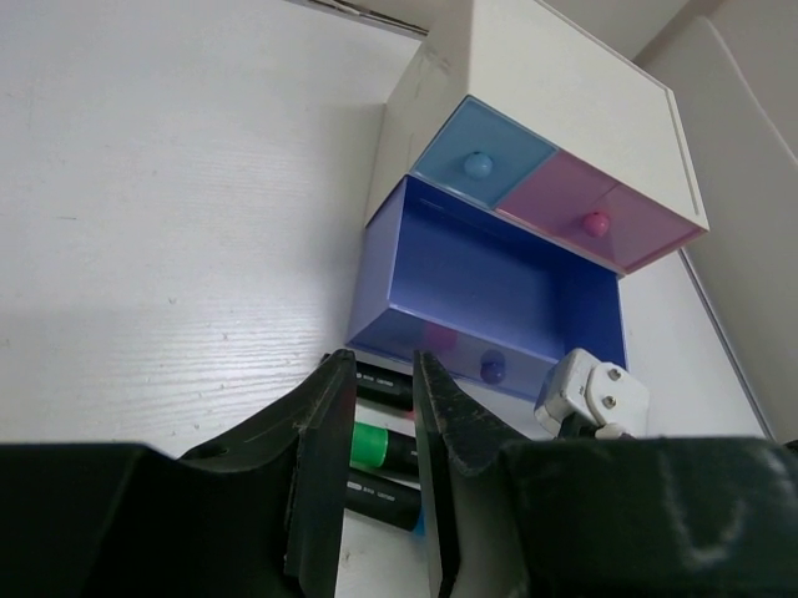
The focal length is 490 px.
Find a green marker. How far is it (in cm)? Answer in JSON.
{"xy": [378, 447], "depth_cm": 33.3}
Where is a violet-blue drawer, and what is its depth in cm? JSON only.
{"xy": [455, 283], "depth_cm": 44.5}
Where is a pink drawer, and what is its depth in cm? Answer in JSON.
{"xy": [569, 202], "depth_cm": 36.9}
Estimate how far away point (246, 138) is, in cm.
40.3
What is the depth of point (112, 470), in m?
0.033
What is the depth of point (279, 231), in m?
0.383
